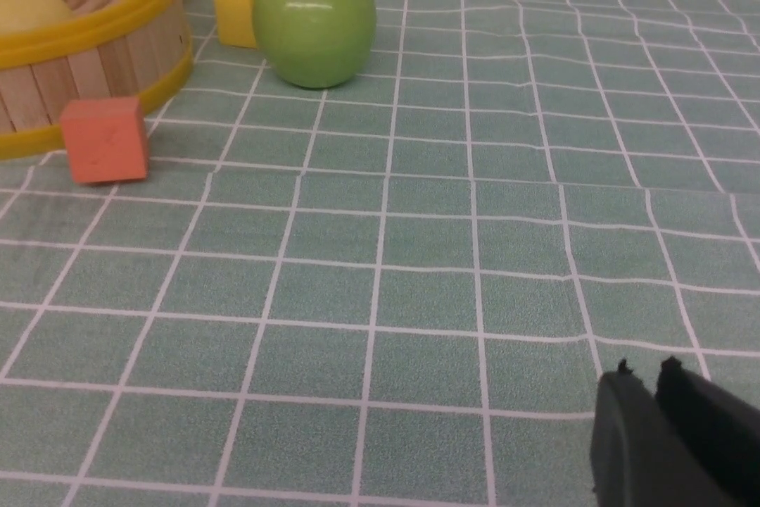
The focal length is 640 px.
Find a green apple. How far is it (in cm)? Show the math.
Location: (314, 34)
Endpoints: (257, 44), (372, 44)
Span in the image = 372 - 257 = 115 px
Real span ≈ 7.6 cm
Depth = focal length × real span / span in the image = 640 × 7.6 / 115 = 42.3 cm
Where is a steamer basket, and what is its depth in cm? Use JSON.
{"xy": [114, 53], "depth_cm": 37.7}
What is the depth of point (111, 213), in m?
0.343
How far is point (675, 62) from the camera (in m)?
0.460
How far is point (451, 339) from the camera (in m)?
0.275
